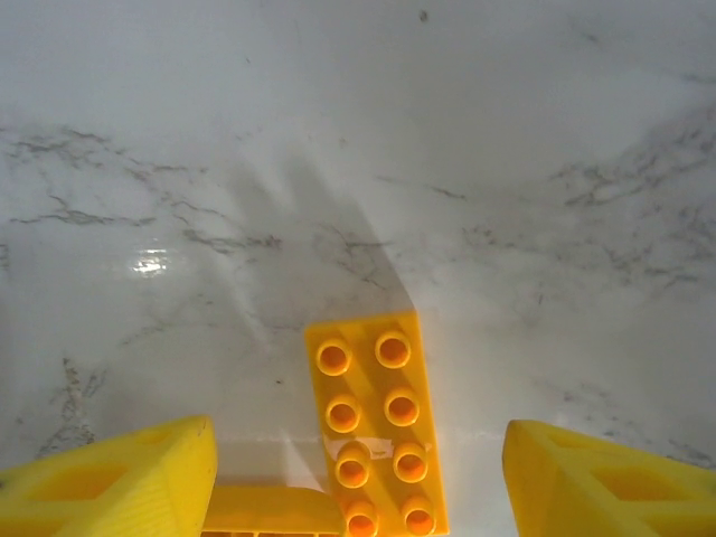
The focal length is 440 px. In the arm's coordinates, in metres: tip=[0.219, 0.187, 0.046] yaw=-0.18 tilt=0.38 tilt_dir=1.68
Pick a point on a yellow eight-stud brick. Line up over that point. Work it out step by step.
Yellow eight-stud brick: pixel (375, 431)
Spot straight below the gripper: (371, 401)
Gap right in the picture ≈ 0.001 m
Gap up in the picture ≈ -0.008 m
Picture right, in the arm's axes = (cos(yaw), sin(yaw)) = (cos(-0.18), sin(-0.18)) = (0.984, -0.179)
Picture up, in the arm's axes = (-sin(yaw), cos(yaw)) = (0.179, 0.984)
Move = gap right · picture right + gap up · picture up = 0.001 · (0.984, -0.179) + (-0.008) · (0.179, 0.984) = (0.000, -0.008) m
Goal = tip + move = (0.219, 0.187) + (0.000, -0.008) = (0.219, 0.179) m
Length of the move = √(0.000² + (-0.008)²) = 0.008 m
Lined up before the move (within 0.02 m)? 0.008 < 0.02, so yes
